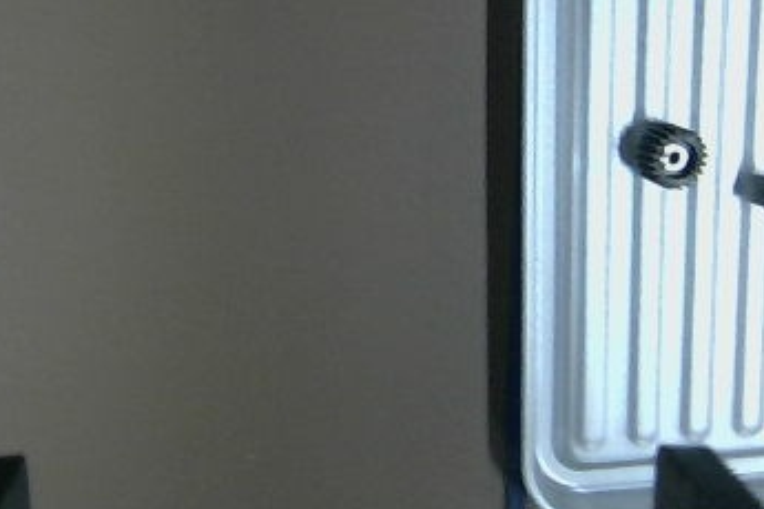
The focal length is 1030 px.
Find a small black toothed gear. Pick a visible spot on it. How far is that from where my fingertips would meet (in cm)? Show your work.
Where the fingertips would meet: at (334, 474), depth ≈ 16.0 cm
Small black toothed gear: at (669, 153), depth ≈ 36.2 cm
Forward = object depth − fingertip depth = 36.2 − 16.0 = 20.2 cm
Right of the fingertips ≈ 13.3 cm
Down from the fingertips ≈ -4.0 cm
Distance = √(forward² + right² + down²) = √(20.2² + 13.3² + (-4.0)²) = 24.5 cm
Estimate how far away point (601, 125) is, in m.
0.37
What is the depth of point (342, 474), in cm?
38.9
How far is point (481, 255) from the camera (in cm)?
37.5
